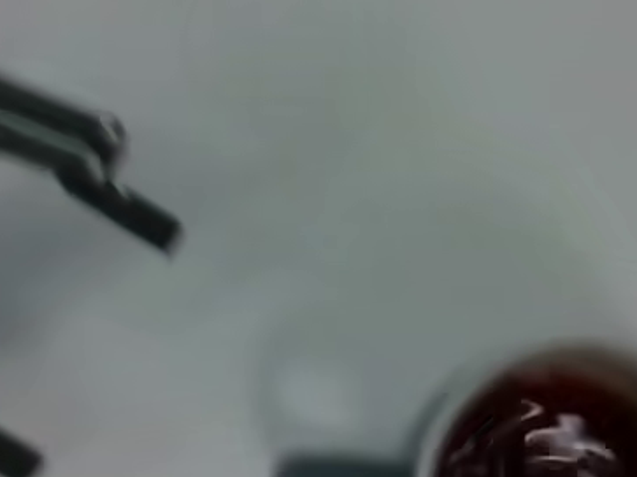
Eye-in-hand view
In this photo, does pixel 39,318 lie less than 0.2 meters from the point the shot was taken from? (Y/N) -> N
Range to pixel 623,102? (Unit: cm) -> Pixel 623,102 sits about 35.2 centimeters away.
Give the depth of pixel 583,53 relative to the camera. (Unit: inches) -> The camera is 14.1 inches from pixel 583,53.
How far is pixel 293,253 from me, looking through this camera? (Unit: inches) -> Its depth is about 13.7 inches.
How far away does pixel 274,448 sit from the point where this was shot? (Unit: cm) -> Approximately 33.2 centimeters.
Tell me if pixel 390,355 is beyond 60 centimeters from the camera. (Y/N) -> N
